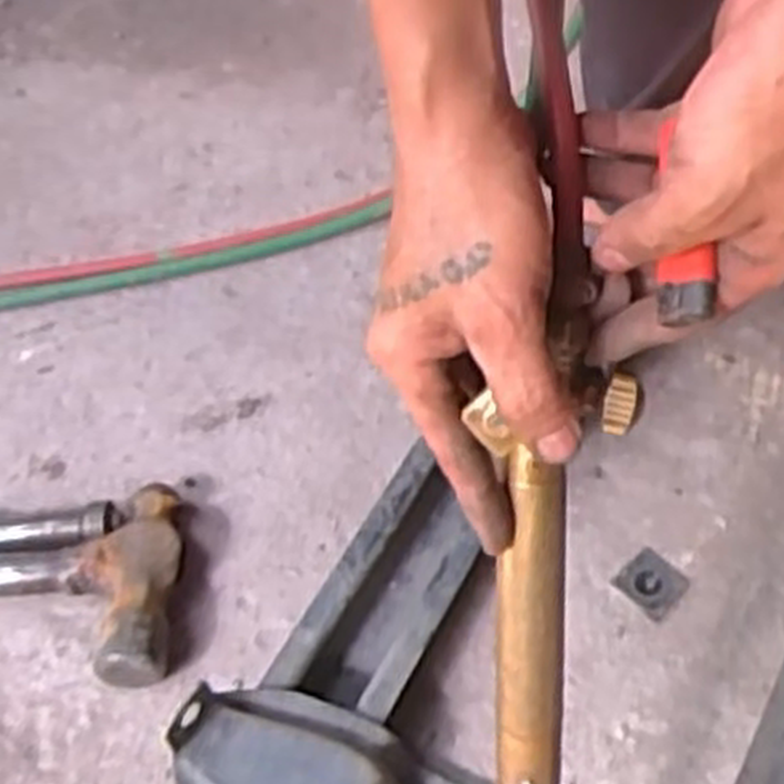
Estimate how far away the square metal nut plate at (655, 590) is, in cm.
67.4
